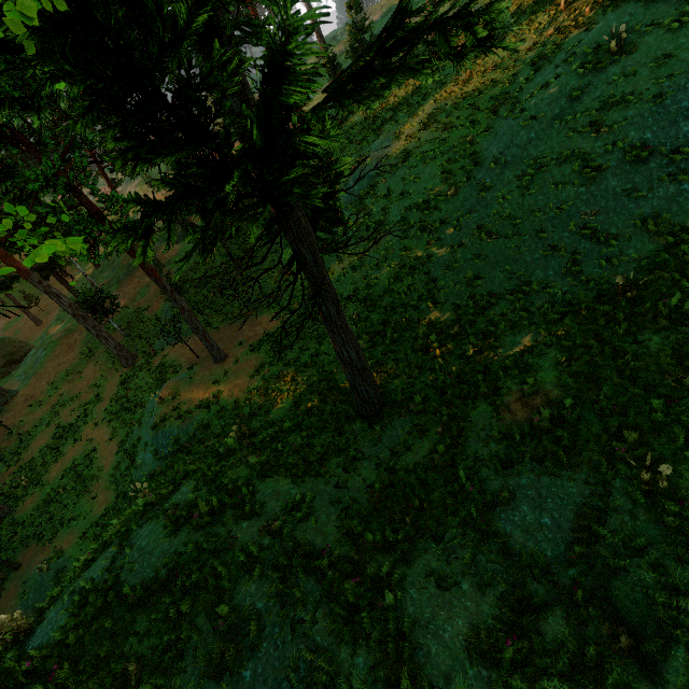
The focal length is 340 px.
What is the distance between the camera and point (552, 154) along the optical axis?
42.0 feet

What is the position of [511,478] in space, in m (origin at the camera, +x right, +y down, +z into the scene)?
(3.75, 3.01, 7.73)

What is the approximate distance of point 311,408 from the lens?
14305mm

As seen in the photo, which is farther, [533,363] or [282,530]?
[533,363]

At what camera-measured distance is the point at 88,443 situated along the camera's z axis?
2308 centimetres

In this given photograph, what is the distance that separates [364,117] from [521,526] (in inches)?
1234

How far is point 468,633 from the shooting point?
520cm

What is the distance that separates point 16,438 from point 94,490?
11947mm

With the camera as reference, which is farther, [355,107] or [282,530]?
[282,530]

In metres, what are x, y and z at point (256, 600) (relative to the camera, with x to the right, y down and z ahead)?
(-1.62, 4.71, 6.35)

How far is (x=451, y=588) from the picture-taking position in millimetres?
6121

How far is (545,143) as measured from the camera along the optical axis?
1329cm

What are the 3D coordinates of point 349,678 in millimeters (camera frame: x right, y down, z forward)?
(71, 4908, 5059)

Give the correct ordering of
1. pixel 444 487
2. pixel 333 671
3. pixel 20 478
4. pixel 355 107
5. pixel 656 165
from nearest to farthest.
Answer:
pixel 333 671 → pixel 355 107 → pixel 444 487 → pixel 656 165 → pixel 20 478

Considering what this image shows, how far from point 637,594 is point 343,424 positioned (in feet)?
27.9

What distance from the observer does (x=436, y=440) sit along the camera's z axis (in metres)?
9.95

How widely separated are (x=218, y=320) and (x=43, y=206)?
12.9m

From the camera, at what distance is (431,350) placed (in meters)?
12.9

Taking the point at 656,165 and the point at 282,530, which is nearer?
the point at 282,530

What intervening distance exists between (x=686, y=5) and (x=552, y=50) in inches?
203

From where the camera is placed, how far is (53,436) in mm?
24750

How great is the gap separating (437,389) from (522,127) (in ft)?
37.7

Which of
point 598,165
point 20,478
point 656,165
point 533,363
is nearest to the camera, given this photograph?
point 533,363
